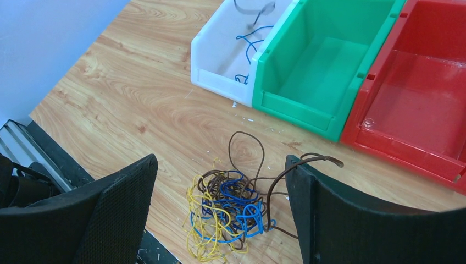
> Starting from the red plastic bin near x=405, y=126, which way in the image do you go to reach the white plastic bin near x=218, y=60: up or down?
up
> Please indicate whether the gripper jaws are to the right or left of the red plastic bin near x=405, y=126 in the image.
left
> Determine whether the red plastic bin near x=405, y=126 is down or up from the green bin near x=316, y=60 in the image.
down
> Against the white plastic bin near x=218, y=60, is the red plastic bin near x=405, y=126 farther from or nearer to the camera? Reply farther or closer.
closer
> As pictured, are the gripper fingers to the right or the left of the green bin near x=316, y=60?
left
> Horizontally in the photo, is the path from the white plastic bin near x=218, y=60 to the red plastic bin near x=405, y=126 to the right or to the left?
right
